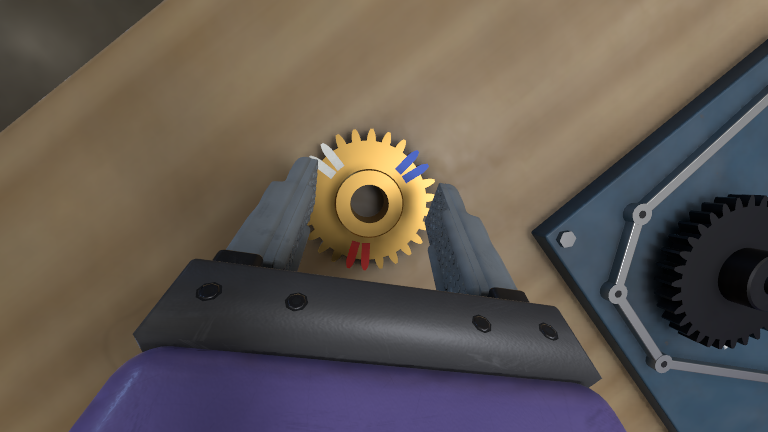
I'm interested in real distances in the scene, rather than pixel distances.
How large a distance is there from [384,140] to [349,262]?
0.088 m

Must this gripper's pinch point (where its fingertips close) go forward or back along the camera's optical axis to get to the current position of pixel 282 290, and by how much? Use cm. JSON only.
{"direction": "back", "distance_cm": 9.2}

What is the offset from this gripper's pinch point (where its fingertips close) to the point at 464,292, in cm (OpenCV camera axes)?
(3.4, 4.1, -5.4)

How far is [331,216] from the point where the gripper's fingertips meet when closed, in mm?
48

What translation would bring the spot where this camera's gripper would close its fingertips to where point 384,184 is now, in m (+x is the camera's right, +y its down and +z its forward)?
(0.005, -0.007, 0.019)

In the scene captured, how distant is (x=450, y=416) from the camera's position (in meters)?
0.047

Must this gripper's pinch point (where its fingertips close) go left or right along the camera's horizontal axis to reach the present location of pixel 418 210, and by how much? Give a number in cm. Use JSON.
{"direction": "right", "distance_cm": 2.9}

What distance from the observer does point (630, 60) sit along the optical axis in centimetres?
20.9

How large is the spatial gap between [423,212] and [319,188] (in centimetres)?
7.4

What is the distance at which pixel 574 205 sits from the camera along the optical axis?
0.683ft

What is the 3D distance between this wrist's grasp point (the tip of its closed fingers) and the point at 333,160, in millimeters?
47

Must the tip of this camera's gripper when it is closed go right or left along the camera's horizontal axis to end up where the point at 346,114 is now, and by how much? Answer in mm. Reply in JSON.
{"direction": "left", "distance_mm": 21}

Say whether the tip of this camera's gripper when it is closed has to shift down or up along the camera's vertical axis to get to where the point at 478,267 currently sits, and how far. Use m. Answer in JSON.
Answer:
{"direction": "down", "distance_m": 0.031}

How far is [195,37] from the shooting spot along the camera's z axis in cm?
17.3

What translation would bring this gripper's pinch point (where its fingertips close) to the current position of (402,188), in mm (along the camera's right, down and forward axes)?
(18, -6, 37)

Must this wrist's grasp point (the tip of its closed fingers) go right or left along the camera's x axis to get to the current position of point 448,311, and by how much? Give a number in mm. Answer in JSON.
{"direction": "right", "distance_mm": 20}

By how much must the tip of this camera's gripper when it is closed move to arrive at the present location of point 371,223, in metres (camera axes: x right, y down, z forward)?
(-0.003, 0.018, 0.022)

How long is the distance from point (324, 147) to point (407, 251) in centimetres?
9.2

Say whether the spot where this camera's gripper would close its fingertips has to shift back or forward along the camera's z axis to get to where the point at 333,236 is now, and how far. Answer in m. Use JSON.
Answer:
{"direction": "forward", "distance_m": 0.036}

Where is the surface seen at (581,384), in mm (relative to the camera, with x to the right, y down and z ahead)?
(44, 38, 61)
